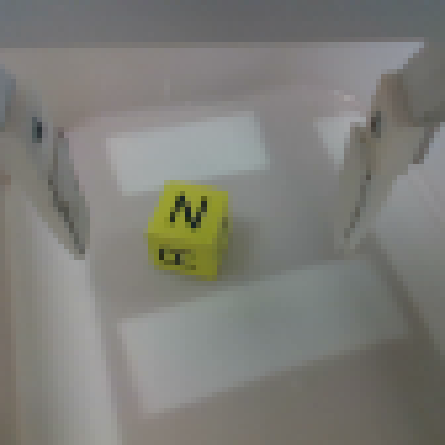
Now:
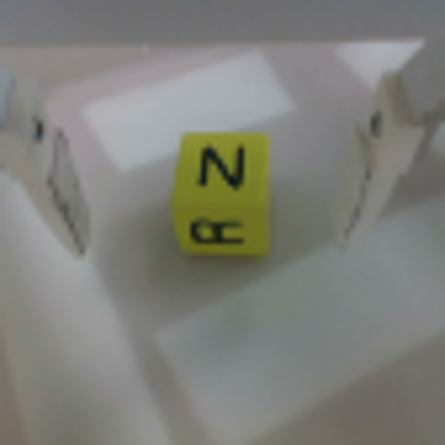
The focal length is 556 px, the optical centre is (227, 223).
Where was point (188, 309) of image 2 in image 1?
[147, 310]
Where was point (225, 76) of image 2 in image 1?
[218, 130]
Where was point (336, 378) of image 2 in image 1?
[240, 377]
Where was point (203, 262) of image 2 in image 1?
[167, 277]
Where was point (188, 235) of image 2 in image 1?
[156, 257]
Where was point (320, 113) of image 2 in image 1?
[284, 173]
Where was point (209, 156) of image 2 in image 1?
[182, 201]
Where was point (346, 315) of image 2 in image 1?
[260, 333]
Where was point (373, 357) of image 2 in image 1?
[271, 367]
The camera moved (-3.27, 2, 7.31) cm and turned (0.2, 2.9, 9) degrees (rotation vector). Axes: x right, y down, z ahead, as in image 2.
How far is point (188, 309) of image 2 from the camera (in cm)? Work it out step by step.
In image 1: (147, 310)
Lens distortion: small
With the camera's turn undone = (147, 310) rotated by (-0.2, -2.9, -9) degrees = (133, 326)
Disparity in x = 133 - 188 = -55 px
Pixels from centre = 133 - 227 = -94 px
Depth = (focal length · move right - pixels from centre · move ahead) / disparity = (556 · (-3.27) - (-94) · 7.31) / (-55) = (-1818.12 - (-687.14)) / (-55) = -1130.98 / (-55) = 20.6 cm
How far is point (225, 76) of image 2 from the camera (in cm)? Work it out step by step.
In image 1: (218, 130)
Lens distortion: small
With the camera's turn undone = (218, 130) rotated by (-0.2, -2.9, -9) degrees = (176, 136)
Disparity in y = 136 - 76 = 60 px
Pixels from centre = 136 - 223 = -87 px
Depth = (focal length · move down - pixels from centre · move ahead) / disparity = (556 · 2 - (-87) · 7.31) / 60 = (1112 - (-635.97)) / 60 = 1747.97 / 60 = 29.1 cm
